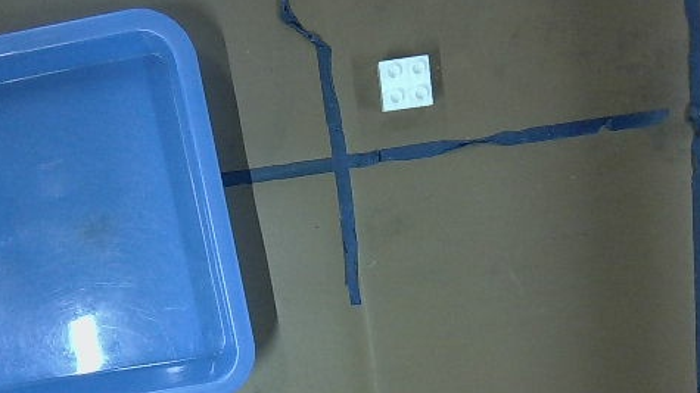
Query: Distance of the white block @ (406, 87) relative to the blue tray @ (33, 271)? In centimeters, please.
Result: 29.1 centimeters
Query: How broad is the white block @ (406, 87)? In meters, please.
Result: 0.031 meters
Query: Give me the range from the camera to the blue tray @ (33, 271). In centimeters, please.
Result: 49.3 centimeters
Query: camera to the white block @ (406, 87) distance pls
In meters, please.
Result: 0.434 meters
